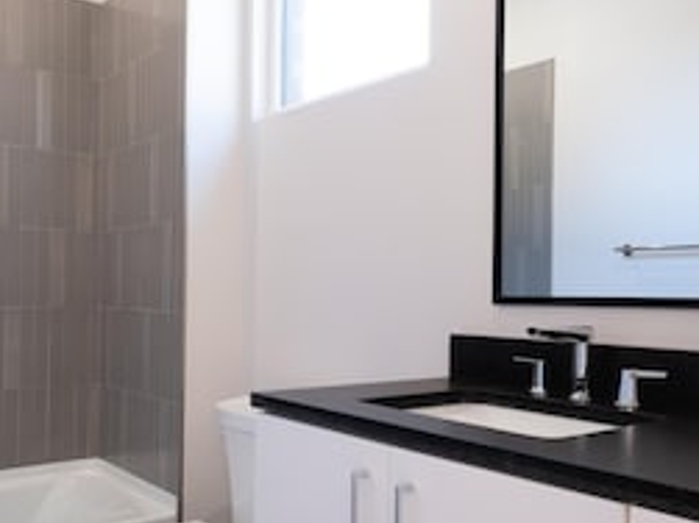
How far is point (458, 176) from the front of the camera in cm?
181

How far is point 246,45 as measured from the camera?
265 cm

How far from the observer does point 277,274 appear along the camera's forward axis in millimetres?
2480

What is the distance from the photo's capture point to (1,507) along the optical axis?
2.79 m

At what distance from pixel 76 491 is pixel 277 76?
1.77 metres

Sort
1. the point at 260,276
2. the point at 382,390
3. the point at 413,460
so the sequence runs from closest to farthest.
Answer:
the point at 413,460
the point at 382,390
the point at 260,276

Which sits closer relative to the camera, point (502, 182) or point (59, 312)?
point (502, 182)

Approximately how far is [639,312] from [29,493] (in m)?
2.42

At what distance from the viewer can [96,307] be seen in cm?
310

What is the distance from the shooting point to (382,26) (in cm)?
217

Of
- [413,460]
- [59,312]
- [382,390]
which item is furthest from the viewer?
[59,312]

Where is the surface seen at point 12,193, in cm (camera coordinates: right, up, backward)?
(-130, 26, -295)

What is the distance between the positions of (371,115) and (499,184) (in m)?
0.53

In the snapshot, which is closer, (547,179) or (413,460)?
(413,460)

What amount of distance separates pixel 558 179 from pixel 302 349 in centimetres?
106

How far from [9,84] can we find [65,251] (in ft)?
2.21

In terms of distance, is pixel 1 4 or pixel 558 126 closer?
pixel 558 126

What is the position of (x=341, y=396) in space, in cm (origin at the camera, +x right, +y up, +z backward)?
(-1, -26, -140)

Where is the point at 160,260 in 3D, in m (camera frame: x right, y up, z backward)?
(-0.67, 0.00, -2.68)

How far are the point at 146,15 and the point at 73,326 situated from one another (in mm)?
1258

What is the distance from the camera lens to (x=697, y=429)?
3.68 ft

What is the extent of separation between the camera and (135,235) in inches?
112

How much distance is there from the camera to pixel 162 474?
262 centimetres
